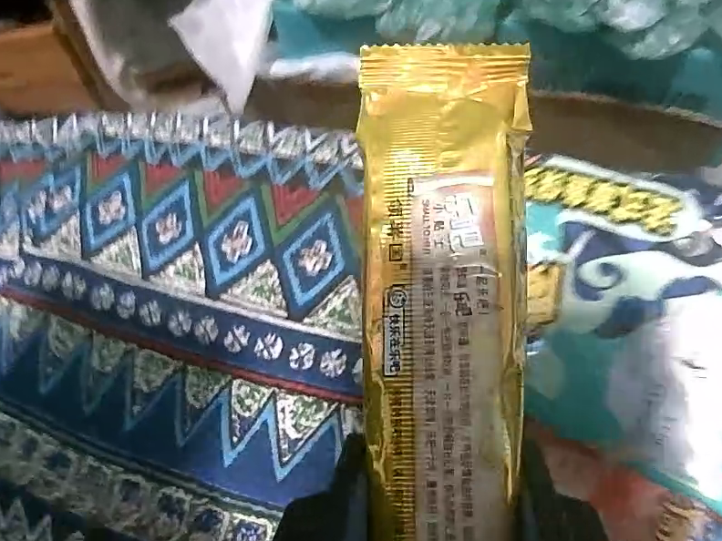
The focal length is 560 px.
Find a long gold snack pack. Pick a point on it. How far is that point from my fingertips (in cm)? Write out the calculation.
Where the fingertips would meet: at (447, 469), depth ~ 12.9 cm
Long gold snack pack: at (443, 113), depth ~ 11.7 cm
Forward = object depth - fingertip depth = 11.7 - 12.9 = -1.2 cm
Right of the fingertips ~ -0.1 cm
Down from the fingertips ~ -8.0 cm
Distance = sqrt(forward**2 + right**2 + down**2) = sqrt((-1.2)**2 + (-0.1)**2 + (-8.0)**2) = 8.1 cm
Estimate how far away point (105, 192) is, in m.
0.231
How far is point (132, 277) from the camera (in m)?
0.224
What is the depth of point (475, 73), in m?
0.123
